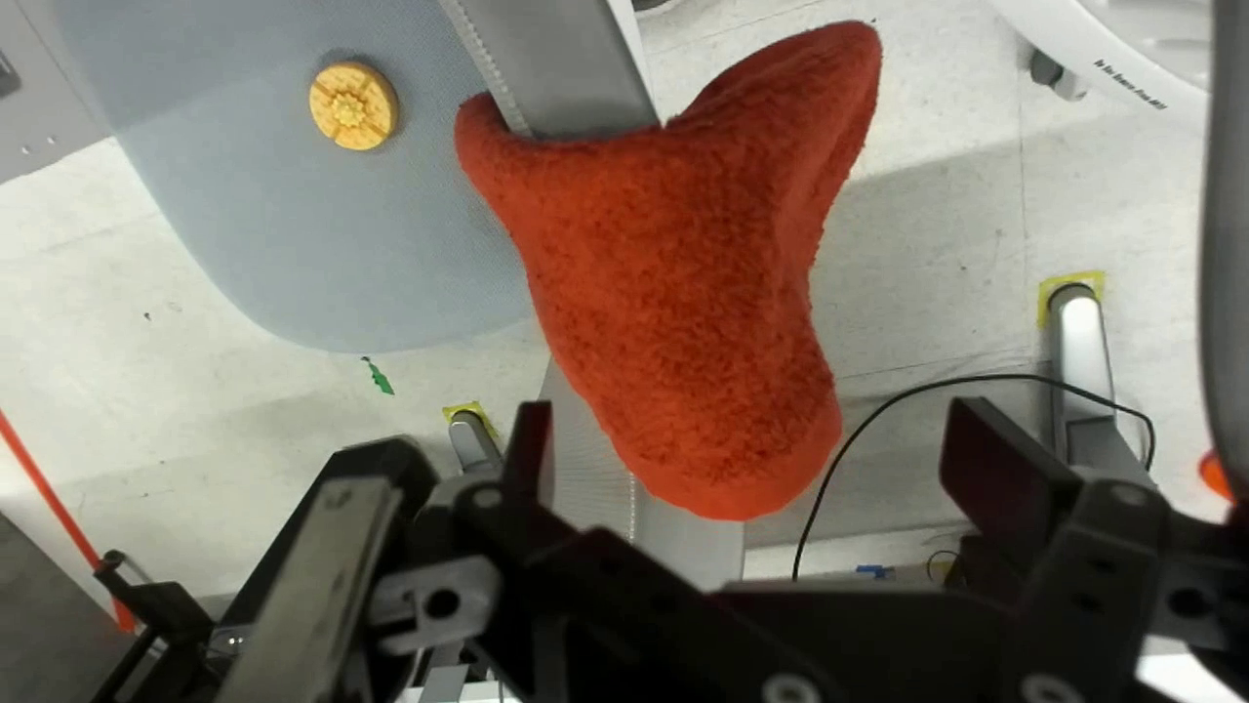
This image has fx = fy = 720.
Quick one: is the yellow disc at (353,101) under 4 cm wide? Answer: No
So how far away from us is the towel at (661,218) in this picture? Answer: 16.2 cm
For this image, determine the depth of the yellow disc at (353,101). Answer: 61.6 cm
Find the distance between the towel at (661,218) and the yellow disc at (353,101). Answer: 54.6 cm
